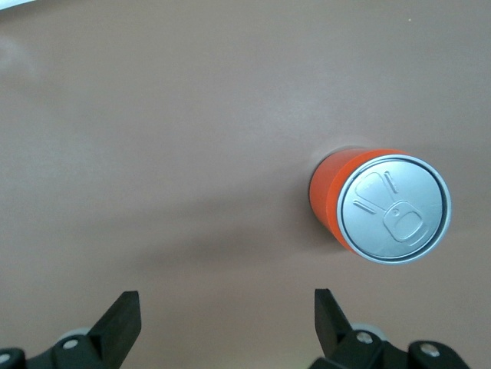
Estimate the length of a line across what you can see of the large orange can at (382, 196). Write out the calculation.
Actual size ≈ 16.3 cm
Opposite edges: (354, 252), (405, 152)
Apparent size = √((405 − 354)² + (252 − 152)²) = 112 px
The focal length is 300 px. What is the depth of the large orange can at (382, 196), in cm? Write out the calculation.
Depth = focal length × actual size / apparent size = 300 × 16.3 / 112 = 43.7 cm
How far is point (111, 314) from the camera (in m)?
0.190
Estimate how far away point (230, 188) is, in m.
0.641
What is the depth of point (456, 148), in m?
0.607
